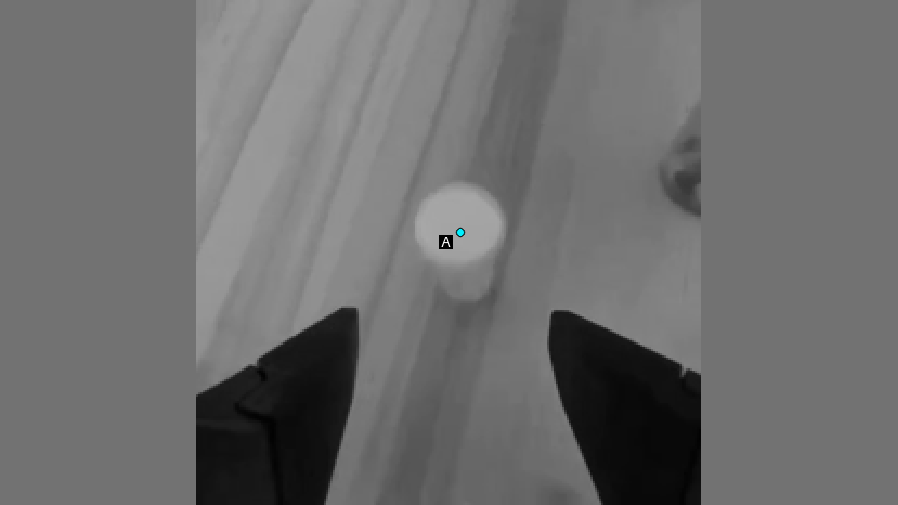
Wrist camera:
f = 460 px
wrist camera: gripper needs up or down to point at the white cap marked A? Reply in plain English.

In image space, the end effector points at the white cap marked A after moving up.

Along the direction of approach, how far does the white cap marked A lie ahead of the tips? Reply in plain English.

The axial distance from the jaws to the white cap marked A is 1.4 inches.

